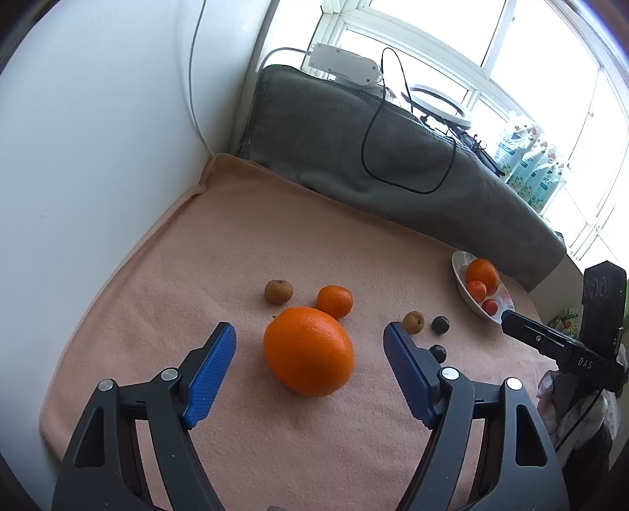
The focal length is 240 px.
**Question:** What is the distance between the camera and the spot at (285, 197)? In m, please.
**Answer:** 0.38 m.

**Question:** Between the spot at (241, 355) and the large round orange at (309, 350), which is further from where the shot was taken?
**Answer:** The spot at (241, 355).

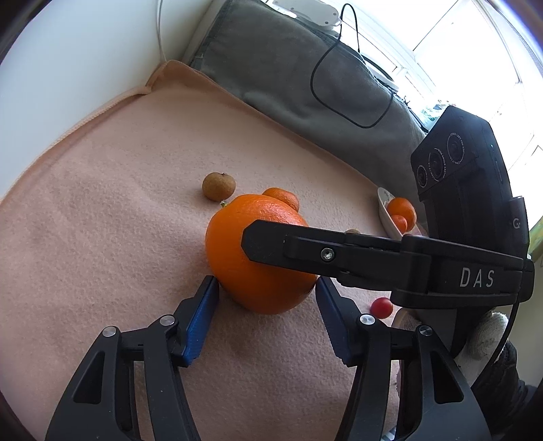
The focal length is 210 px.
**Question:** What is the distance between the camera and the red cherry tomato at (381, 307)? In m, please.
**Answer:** 0.18 m.

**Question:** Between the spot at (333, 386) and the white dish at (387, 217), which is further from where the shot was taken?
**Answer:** The white dish at (387, 217).

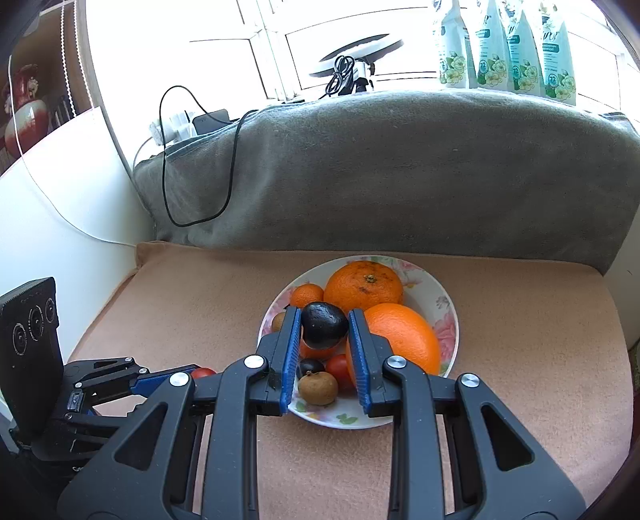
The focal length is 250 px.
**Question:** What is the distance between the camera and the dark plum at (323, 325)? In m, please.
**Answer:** 0.12 m.

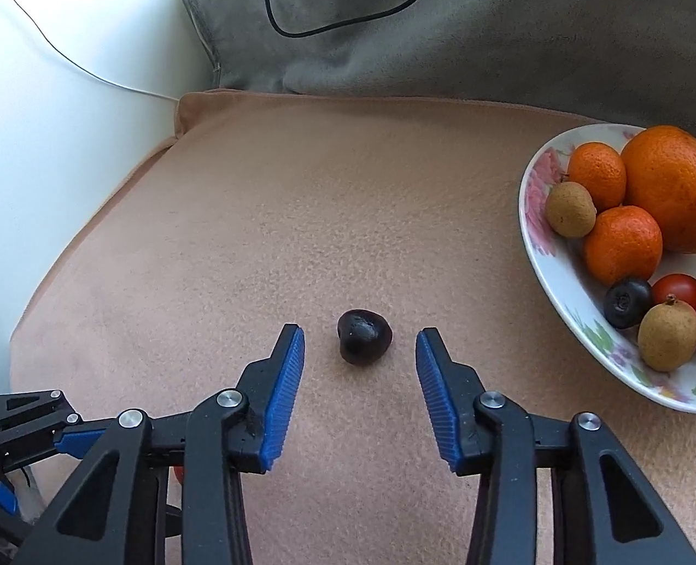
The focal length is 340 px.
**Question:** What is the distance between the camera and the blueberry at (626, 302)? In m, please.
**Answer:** 0.10 m.

